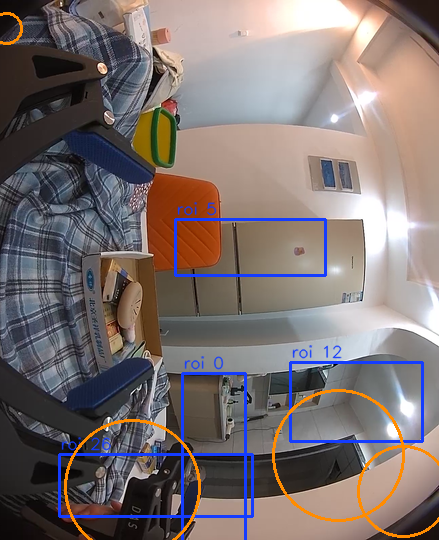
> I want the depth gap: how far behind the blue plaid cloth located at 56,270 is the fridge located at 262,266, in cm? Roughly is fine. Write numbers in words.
Ninety-two centimetres
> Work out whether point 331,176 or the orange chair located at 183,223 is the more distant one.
Point 331,176
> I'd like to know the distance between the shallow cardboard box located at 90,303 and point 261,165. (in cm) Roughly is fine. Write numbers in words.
One hundred sixty-six centimetres
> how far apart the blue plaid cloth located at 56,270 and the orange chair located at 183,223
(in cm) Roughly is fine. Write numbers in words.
Fifty-four centimetres
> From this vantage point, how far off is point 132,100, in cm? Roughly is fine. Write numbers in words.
Fifteen centimetres
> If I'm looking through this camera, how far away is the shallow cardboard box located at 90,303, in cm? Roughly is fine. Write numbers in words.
Twenty-seven centimetres
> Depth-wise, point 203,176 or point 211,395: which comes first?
Point 211,395
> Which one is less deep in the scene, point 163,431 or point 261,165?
Point 163,431
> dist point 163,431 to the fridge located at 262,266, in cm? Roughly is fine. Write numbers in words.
Ninety-three centimetres
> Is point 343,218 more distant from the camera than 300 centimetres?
No
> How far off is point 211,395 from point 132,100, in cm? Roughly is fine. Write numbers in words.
One hundred sixty-five centimetres
